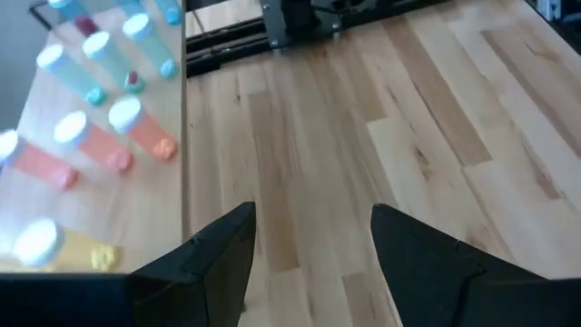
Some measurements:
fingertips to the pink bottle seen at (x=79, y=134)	20.8 cm
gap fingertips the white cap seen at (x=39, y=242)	18.4 cm
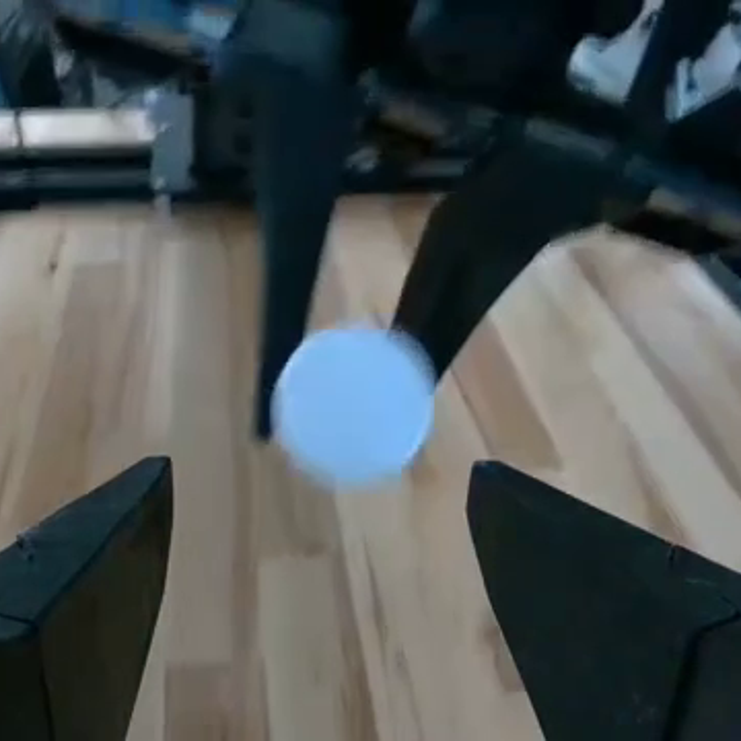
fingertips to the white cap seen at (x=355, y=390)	1.7 cm
